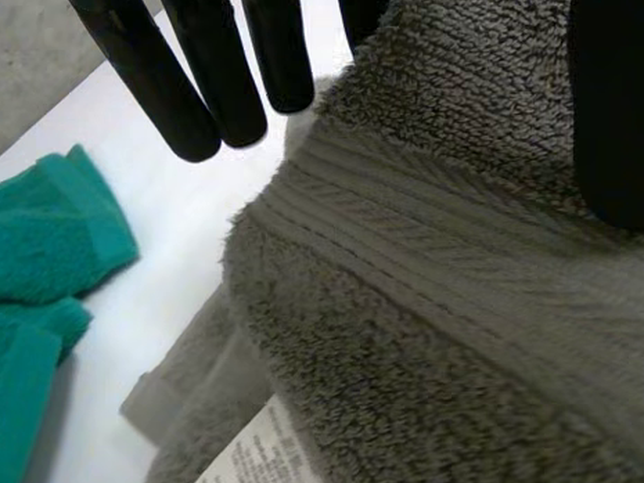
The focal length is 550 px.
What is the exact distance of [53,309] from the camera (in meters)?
0.273

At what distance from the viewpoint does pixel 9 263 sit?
11.26 inches

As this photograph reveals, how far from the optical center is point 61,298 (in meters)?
0.284

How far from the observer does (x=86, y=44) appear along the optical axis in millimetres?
588

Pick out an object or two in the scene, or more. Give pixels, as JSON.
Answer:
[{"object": "woven band", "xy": [466, 274]}]

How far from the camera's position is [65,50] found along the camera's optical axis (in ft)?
1.891

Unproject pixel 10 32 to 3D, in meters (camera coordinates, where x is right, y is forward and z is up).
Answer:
(-0.305, 0.537, 0.206)

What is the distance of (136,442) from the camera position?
218 millimetres

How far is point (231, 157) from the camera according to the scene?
31.9cm

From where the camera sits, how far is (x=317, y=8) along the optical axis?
413mm

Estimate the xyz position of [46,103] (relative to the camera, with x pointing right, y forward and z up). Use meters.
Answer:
(-0.287, 0.575, 0.145)
